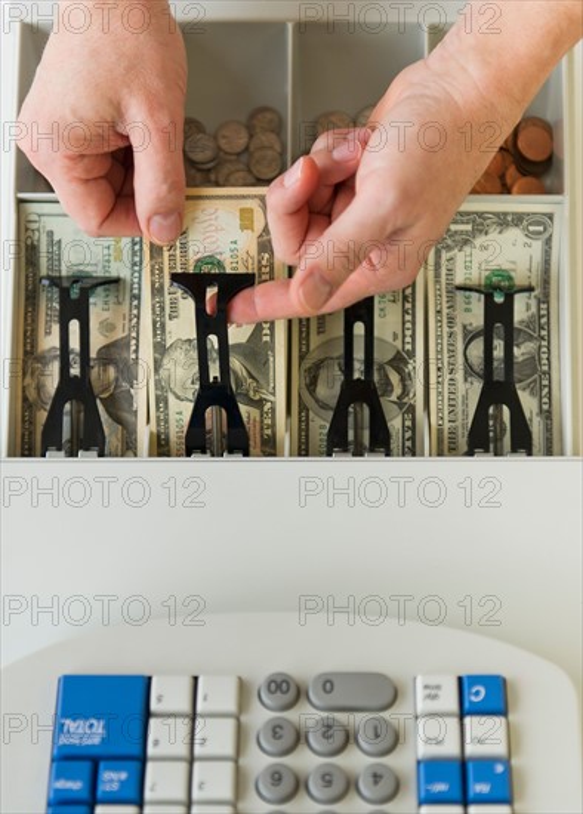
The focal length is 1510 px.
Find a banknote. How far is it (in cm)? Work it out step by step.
Pixel: (176, 335)
Endpoints: (182, 453), (215, 190)
Size in the image = √((215 − 182)² + (453 − 190)²) = 265 px
Real size ≈ 12.9 cm
Distance = focal length × real size / size in the image = 1510 × 12.9 / 265 = 73.5 cm
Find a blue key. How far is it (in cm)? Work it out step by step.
Pixel: (101, 717)
Endpoints: (54, 733), (147, 702)
Size in the image = √((147 − 54)² + (733 − 702)²) = 98 px
Real size ≈ 4.1 cm
Distance = focal length × real size / size in the image = 1510 × 4.1 / 98 = 63.2 cm
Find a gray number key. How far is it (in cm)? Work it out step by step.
Pixel: (351, 691)
Endpoints: (308, 691), (395, 693)
Size in the image = √((395 − 308)² + (693 − 691)²) = 87 px
Real size ≈ 3.6 cm
Distance = focal length × real size / size in the image = 1510 × 3.6 / 87 = 62.5 cm
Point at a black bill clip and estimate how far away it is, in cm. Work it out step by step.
Pixel: (493, 384)
Endpoints: (497, 270), (499, 455)
Size in the image = √((499 − 497)² + (455 − 270)²) = 185 px
Real size ≈ 8.9 cm
Distance = focal length × real size / size in the image = 1510 × 8.9 / 185 = 72.6 cm
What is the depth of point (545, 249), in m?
0.74
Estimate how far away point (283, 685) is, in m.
0.63
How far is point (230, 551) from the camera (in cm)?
68.4
